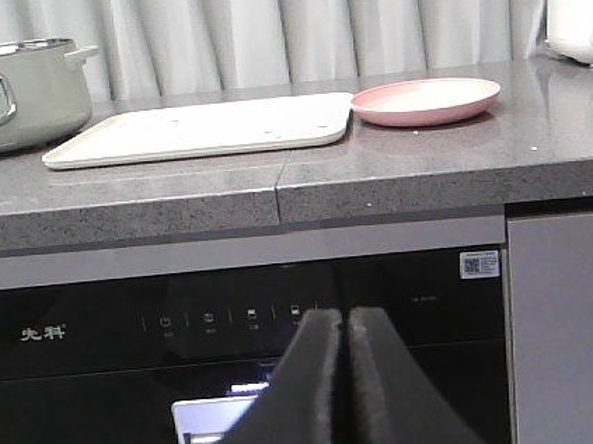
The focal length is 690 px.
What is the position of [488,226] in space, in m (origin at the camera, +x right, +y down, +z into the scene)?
(0.197, 0.005, 0.703)

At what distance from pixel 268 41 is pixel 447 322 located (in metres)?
0.722

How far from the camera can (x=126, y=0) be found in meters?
1.280

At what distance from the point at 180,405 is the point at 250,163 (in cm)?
28.8

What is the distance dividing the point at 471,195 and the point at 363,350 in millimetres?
602

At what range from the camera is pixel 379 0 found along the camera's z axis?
1.250 m

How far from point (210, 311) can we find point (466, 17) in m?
0.774

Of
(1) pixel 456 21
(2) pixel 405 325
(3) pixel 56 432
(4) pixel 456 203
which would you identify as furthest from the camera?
(1) pixel 456 21

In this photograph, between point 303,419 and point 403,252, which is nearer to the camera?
point 303,419

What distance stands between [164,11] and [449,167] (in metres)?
0.804

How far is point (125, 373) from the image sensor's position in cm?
81.0

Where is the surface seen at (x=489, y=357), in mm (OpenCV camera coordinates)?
(212, 149, 760)

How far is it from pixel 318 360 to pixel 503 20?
49.13 inches

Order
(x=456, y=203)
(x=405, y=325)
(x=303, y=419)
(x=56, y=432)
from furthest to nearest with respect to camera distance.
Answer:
(x=56, y=432), (x=405, y=325), (x=456, y=203), (x=303, y=419)

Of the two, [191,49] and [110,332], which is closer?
[110,332]

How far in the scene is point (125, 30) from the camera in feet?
4.259

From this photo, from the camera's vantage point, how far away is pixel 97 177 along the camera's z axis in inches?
32.49

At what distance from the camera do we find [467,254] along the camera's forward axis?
2.359 ft

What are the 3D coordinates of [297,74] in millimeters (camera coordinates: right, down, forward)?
(3, -279, 1307)

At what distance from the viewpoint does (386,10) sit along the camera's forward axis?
124.8 centimetres

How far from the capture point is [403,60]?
1270mm

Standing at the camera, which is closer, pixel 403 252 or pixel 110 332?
pixel 403 252

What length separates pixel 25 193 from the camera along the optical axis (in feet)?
2.610
